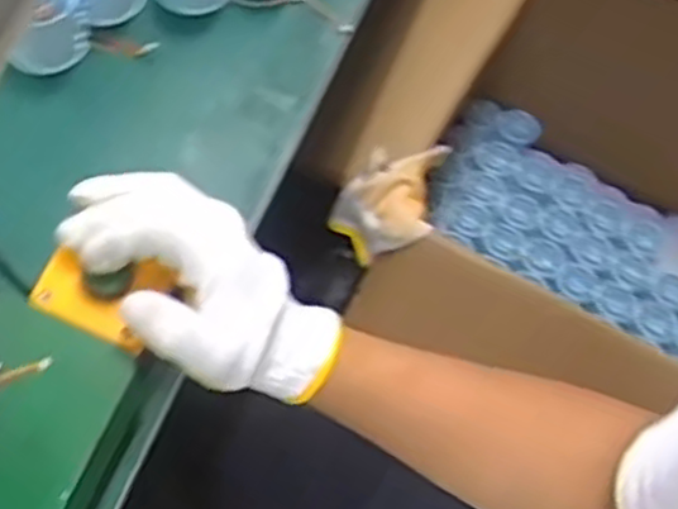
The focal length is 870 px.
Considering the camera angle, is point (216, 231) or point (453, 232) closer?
point (216, 231)

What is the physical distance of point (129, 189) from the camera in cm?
49.0

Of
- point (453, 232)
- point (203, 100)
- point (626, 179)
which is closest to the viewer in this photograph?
point (203, 100)

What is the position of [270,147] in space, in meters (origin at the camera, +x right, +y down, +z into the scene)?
(-0.048, -0.073, 0.600)

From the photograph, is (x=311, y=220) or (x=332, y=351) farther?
(x=311, y=220)

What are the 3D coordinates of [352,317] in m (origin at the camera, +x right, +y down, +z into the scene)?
(0.013, 0.067, 0.955)

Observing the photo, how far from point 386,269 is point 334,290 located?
1.485ft

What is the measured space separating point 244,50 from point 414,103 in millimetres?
981

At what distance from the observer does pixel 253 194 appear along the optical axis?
0.59 m

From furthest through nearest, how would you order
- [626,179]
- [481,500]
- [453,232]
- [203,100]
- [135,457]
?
[626,179]
[453,232]
[203,100]
[481,500]
[135,457]

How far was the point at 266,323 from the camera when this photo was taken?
0.47 m

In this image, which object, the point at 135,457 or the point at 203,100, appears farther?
the point at 203,100

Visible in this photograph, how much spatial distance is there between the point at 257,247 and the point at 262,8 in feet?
0.74

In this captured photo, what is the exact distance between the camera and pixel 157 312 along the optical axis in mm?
437

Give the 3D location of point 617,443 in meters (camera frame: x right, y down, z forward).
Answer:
(0.158, 0.109, 0.534)

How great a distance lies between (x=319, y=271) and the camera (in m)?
1.36

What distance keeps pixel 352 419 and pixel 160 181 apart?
0.607 feet

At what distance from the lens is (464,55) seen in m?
1.47

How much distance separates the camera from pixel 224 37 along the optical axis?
2.077 feet

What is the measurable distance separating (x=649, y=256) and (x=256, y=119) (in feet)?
2.90

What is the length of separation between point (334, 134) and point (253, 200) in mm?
1079

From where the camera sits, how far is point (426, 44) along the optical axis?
1444mm

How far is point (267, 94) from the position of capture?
0.62 meters
